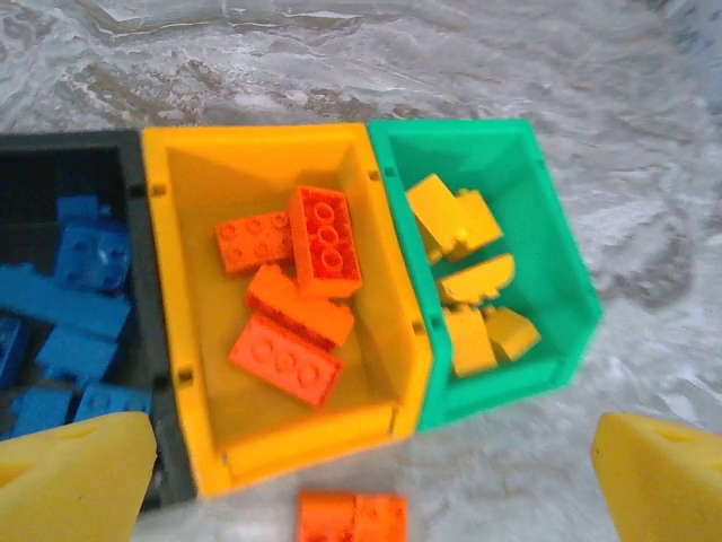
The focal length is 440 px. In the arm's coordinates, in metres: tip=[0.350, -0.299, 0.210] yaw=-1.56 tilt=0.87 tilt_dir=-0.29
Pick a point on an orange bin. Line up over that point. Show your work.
Orange bin: pixel (168, 283)
Where the gripper would land: (278, 440)
Error right in the picture: about -0.058 m
Error up in the picture: about 0.065 m
Picture right, in the arm's axes = (cos(yaw), sin(yaw)) = (cos(-1.56), sin(-1.56)) = (0.011, -1.000)
Picture up, in the arm's axes = (-sin(yaw), cos(yaw)) = (1.000, 0.011)
Move = error right * picture right + error up * picture up = -0.058 * (0.011, -1.000) + 0.065 * (1.000, 0.011) = (0.064, 0.059) m
Goal = tip + move = (0.350, -0.299) + (0.064, 0.059) = (0.414, -0.240) m
Length of the move = sqrt(0.064^2 + 0.059^2) = 0.087 m
Already lined up (within 0.02 m)? 0.087 >= 0.02, so no
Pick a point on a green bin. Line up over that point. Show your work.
Green bin: pixel (564, 283)
Where the gripper would land: (278, 440)
Error right in the picture: about 0.172 m
Error up in the picture: about 0.094 m
Picture right, in the arm's axes = (cos(yaw), sin(yaw)) = (cos(-1.56), sin(-1.56)) = (0.011, -1.000)
Picture up, in the arm's axes = (-sin(yaw), cos(yaw)) = (1.000, 0.011)
Move = error right * picture right + error up * picture up = 0.172 * (0.011, -1.000) + 0.094 * (1.000, 0.011) = (0.096, -0.171) m
Goal = tip + move = (0.350, -0.299) + (0.096, -0.171) = (0.446, -0.470) m
Length of the move = sqrt(0.096^2 + (-0.171)^2) = 0.196 m
Already lined up (within 0.02 m)? 0.196 >= 0.02, so no
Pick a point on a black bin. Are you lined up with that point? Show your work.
Black bin: pixel (68, 168)
Where the gripper would land: (278, 440)
Error right in the picture: about -0.115 m
Error up in the picture: about 0.123 m
Picture right, in the arm's axes = (cos(yaw), sin(yaw)) = (cos(-1.56), sin(-1.56)) = (0.011, -1.000)
Picture up, in the arm's axes = (-sin(yaw), cos(yaw)) = (1.000, 0.011)
Move = error right * picture right + error up * picture up = -0.115 * (0.011, -1.000) + 0.123 * (1.000, 0.011) = (0.122, 0.116) m
Goal = tip + move = (0.350, -0.299) + (0.122, 0.116) = (0.472, -0.183) m
Length of the move = sqrt(0.122^2 + 0.116^2) = 0.168 m
Lined up (within 0.02 m)? 0.168 >= 0.02, so no
